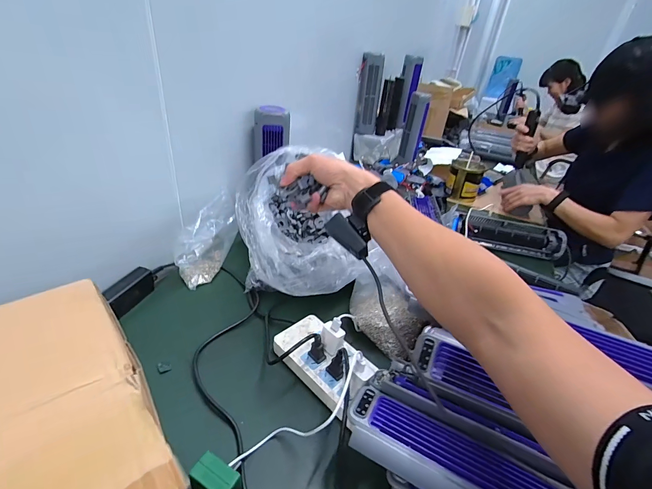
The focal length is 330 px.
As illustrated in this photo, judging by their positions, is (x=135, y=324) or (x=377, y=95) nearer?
(x=135, y=324)

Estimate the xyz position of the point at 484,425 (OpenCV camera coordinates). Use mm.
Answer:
(181, 207, 381)

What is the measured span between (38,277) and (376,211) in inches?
27.18

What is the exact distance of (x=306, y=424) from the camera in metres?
0.477

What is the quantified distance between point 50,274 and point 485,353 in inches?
31.75

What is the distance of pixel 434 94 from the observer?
6.381 feet

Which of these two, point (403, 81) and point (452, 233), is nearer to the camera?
point (452, 233)

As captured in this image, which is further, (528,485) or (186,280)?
(186,280)

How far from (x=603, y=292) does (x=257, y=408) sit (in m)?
1.351

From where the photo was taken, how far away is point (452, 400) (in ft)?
1.331

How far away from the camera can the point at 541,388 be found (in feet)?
0.807

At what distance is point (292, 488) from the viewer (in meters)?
0.416

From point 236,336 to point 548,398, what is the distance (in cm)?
49.2

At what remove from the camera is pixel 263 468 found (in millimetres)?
427

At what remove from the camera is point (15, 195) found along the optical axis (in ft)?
2.135

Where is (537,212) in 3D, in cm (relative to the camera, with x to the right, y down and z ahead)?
(76.0, -11.6, 119.6)

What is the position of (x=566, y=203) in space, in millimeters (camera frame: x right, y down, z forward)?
(792, -133, 1093)

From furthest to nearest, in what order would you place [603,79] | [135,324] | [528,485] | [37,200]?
1. [603,79]
2. [37,200]
3. [135,324]
4. [528,485]

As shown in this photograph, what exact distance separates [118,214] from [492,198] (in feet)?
4.303

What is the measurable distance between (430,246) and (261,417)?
1.144ft

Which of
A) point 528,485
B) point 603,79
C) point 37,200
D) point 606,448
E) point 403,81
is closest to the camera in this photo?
point 606,448

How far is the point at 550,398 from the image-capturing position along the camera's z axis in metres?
0.239

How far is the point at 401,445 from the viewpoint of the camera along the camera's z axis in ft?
1.203
